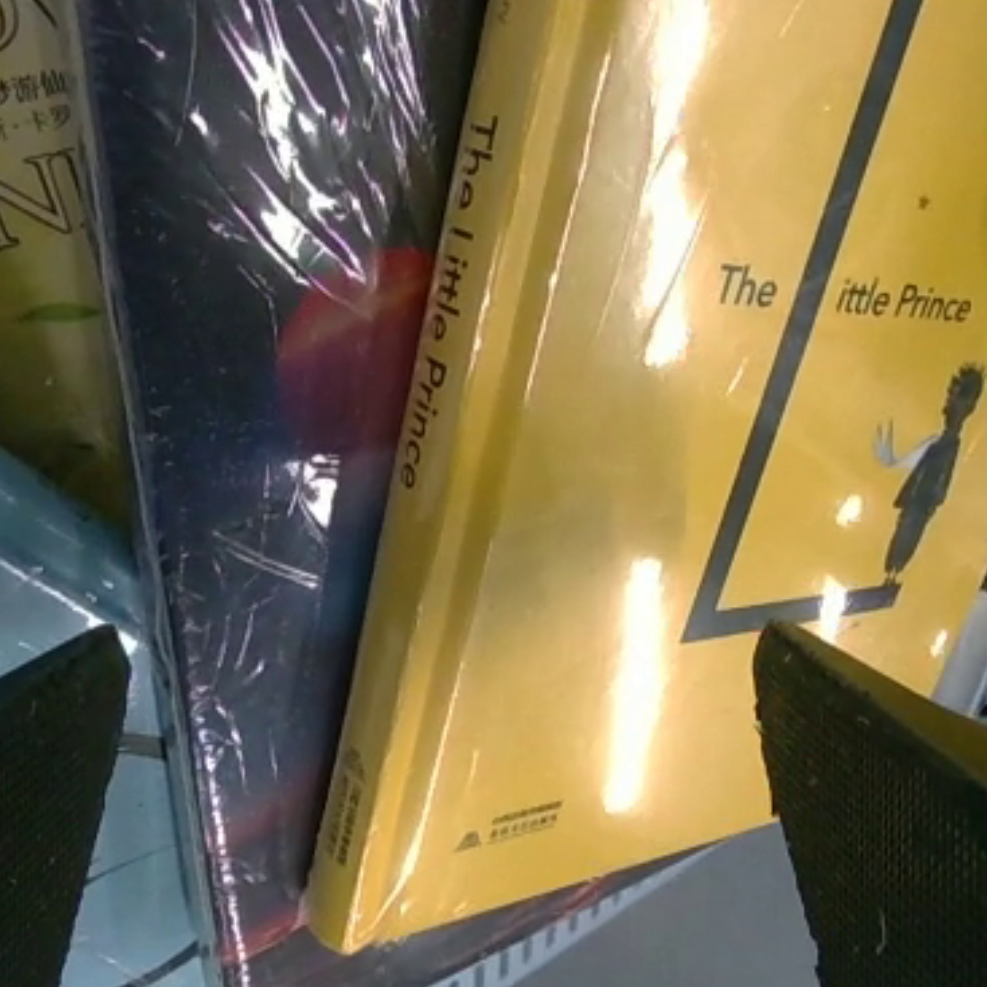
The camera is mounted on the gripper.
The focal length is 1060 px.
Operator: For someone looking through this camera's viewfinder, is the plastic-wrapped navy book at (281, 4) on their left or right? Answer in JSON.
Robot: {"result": "left"}
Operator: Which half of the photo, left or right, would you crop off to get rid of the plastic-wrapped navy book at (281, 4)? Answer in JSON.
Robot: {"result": "left"}
